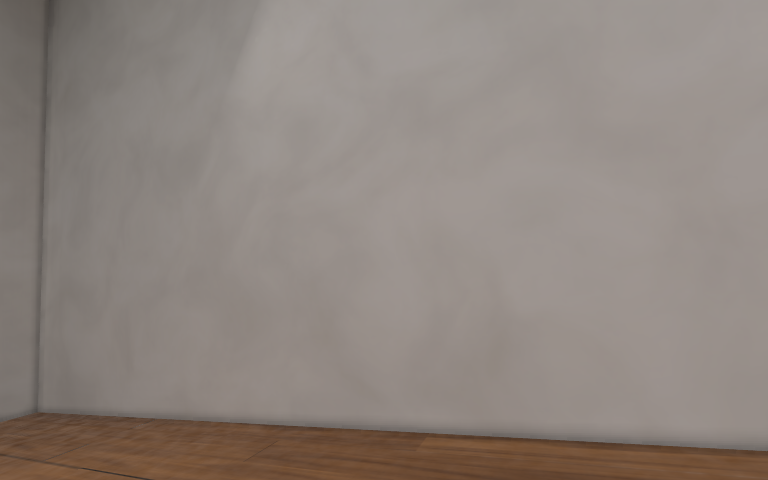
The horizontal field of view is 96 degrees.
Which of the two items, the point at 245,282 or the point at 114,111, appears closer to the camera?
the point at 245,282

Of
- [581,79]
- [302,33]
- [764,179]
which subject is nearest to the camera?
[764,179]

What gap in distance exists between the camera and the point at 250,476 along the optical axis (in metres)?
0.84

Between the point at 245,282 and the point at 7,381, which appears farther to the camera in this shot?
the point at 7,381

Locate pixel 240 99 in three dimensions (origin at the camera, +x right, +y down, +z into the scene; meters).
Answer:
(-0.581, -0.568, 1.411)

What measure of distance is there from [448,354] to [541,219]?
0.44 meters

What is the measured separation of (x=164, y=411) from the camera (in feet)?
4.74

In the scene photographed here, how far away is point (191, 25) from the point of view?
1.60m

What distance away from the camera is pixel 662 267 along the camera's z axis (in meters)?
0.77

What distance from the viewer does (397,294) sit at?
3.413 ft

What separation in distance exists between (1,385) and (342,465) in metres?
2.10

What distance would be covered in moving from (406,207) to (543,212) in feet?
1.24

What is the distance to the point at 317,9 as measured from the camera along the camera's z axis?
1.27m

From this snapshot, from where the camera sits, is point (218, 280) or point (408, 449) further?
point (218, 280)

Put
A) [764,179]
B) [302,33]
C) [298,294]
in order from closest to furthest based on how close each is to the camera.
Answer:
[764,179] < [298,294] < [302,33]

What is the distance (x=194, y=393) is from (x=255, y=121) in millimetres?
1098

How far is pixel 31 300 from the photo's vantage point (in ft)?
6.40

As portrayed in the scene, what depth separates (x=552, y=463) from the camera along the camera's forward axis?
2.395 feet

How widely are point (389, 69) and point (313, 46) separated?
13.69 inches

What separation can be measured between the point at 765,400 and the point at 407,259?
80.6cm

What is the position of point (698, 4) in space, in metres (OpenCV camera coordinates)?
(0.708, -0.530, 0.785)

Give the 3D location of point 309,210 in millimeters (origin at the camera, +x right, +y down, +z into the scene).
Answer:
(-259, -102, 1210)

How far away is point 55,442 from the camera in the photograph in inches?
51.56
